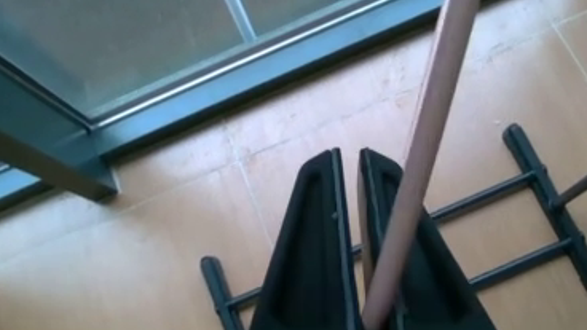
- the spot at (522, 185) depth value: 43in
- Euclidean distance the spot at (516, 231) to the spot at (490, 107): 11in
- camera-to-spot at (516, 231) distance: 42in
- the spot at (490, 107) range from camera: 46in
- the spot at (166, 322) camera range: 45in
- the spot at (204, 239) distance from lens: 47in
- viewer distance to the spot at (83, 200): 50in
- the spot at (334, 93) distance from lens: 49in
